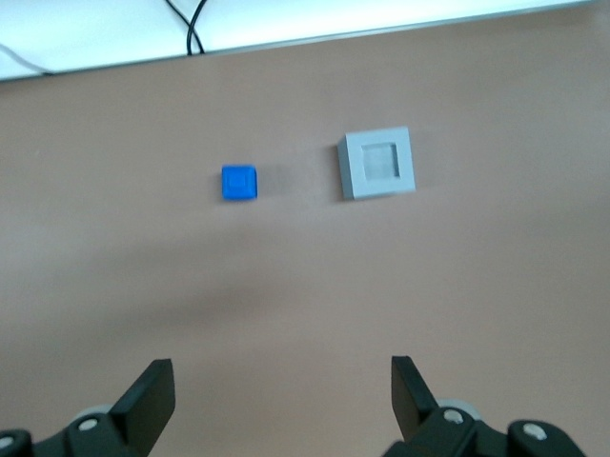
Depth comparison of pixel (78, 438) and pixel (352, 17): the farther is pixel (352, 17).
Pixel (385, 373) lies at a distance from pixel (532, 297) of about 280 mm.
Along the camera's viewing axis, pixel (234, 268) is 580 mm out.
